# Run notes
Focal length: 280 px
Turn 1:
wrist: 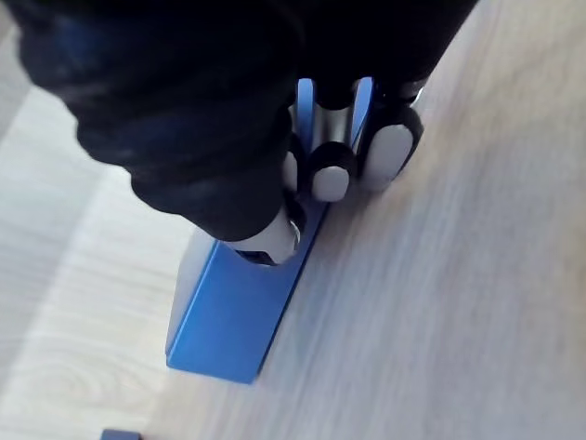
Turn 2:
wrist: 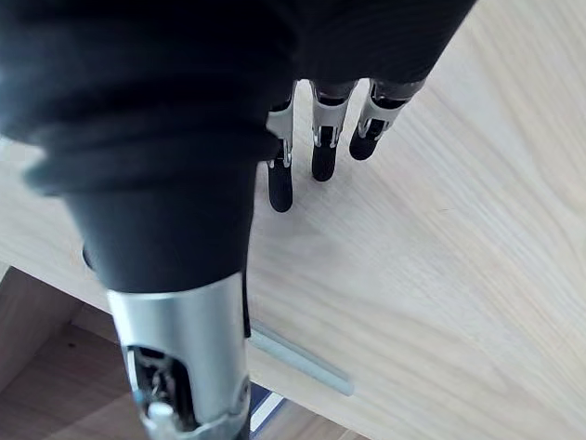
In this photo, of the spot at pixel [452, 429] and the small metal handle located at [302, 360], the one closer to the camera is the small metal handle located at [302, 360].
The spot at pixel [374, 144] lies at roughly 14 centimeters from the camera.
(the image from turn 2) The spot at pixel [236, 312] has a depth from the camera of 7 centimeters.
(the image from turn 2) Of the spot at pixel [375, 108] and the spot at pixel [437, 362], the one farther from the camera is the spot at pixel [437, 362].
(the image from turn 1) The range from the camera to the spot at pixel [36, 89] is 27 centimeters.
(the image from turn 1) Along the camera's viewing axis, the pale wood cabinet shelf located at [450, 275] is 8 centimeters out.
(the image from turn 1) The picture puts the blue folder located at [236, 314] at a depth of 14 centimeters.
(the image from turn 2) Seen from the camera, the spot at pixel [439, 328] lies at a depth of 24 centimeters.
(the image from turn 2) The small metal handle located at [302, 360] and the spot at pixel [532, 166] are 25 centimeters apart.
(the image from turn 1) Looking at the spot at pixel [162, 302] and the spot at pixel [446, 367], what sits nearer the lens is the spot at pixel [446, 367].
